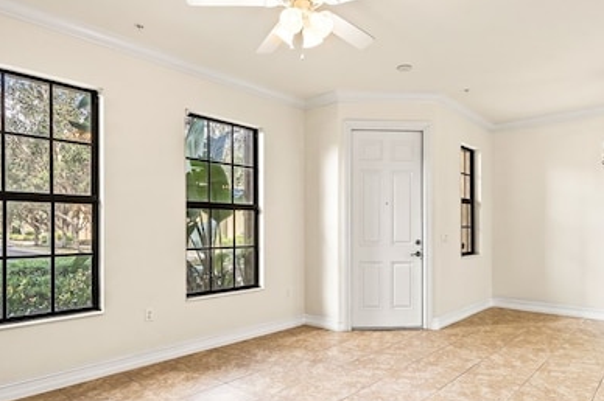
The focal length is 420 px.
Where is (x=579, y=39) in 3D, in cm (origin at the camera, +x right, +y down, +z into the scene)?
(231, -133, 345)

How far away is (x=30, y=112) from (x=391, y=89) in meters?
3.42

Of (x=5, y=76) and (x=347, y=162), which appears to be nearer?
(x=5, y=76)

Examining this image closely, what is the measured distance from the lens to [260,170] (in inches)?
192

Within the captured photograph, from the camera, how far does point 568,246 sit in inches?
214

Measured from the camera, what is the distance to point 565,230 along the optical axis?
5.48 m

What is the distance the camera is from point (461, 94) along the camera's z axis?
494 cm

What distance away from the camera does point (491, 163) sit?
621 cm

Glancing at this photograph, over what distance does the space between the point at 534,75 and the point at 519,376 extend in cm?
298

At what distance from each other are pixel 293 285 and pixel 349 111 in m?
2.18

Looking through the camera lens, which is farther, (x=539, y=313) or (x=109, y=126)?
(x=539, y=313)

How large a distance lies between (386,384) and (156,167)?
8.90 ft

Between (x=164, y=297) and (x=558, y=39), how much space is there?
407 cm

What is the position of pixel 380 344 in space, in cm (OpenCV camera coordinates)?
(82, 149, 422)

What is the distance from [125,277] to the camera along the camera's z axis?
3.68 metres

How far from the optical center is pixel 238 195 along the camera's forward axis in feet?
15.5

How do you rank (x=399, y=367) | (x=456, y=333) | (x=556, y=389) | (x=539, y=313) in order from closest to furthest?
(x=556, y=389) → (x=399, y=367) → (x=456, y=333) → (x=539, y=313)

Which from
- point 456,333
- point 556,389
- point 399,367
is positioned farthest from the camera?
point 456,333

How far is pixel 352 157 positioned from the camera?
196 inches

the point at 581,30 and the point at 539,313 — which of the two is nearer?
the point at 581,30

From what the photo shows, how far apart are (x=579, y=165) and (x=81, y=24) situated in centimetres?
577

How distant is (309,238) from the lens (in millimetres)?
5205

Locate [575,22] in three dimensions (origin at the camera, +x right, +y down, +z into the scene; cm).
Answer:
(208, -135, 317)
